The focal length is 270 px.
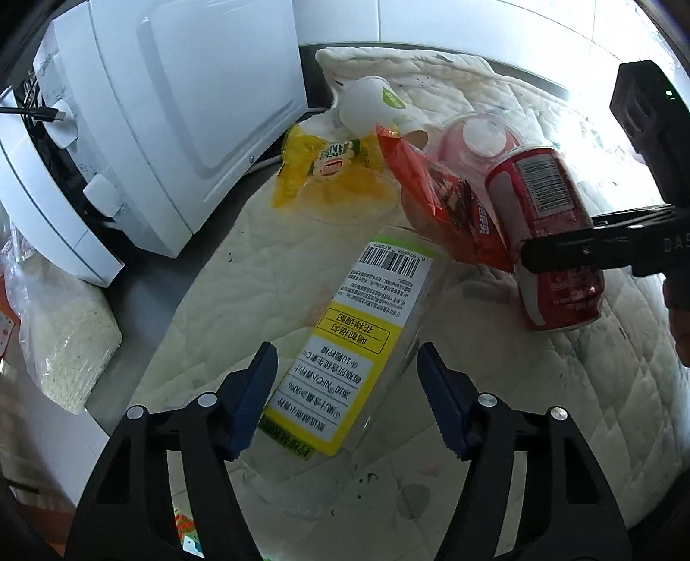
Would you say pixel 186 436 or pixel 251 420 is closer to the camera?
pixel 186 436

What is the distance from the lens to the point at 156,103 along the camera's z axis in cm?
11.9

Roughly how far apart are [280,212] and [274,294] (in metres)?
0.08

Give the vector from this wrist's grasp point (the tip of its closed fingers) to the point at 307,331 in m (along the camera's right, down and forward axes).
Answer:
(-0.025, -0.002, 0.030)

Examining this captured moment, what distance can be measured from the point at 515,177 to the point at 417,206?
67 mm

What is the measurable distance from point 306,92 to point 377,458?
46.0 centimetres

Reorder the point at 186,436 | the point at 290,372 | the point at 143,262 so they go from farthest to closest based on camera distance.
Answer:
the point at 143,262, the point at 290,372, the point at 186,436

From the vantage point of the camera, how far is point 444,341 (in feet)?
0.50

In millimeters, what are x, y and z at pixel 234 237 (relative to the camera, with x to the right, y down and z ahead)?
(-96, -35, 211)

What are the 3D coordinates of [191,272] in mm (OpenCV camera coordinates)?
(-133, -6, 198)

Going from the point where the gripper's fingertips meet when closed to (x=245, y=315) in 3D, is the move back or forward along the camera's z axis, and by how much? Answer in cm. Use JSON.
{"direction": "forward", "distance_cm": 3.8}

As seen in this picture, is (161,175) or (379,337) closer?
(379,337)

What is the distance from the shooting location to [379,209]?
8.47 inches

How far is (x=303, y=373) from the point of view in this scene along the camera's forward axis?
97mm

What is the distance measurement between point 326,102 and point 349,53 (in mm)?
125

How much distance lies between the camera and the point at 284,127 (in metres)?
0.29

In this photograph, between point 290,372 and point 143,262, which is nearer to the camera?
point 290,372

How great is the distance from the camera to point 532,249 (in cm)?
11.7

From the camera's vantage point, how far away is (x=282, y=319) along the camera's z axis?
0.17 metres

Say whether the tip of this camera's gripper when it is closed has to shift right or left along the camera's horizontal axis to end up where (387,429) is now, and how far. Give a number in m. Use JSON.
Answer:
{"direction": "right", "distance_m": 0.022}

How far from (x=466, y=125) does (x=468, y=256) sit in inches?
4.43

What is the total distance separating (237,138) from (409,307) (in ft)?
0.76

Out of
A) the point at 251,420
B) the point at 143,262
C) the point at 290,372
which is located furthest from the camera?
the point at 143,262

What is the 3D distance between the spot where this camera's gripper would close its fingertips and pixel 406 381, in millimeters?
42

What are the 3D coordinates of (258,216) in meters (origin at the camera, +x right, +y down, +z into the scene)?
(-0.078, -0.054, 0.220)

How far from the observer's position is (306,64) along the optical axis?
0.31 meters

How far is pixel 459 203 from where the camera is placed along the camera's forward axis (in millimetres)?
136
